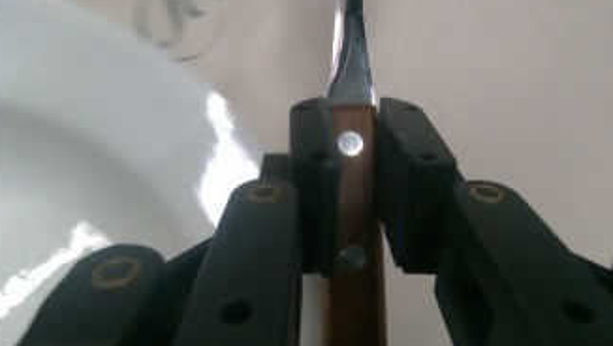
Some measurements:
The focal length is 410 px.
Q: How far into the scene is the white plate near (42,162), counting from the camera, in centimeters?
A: around 12.0 cm
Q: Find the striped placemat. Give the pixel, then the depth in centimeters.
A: No striped placemat in view, so I can't say.
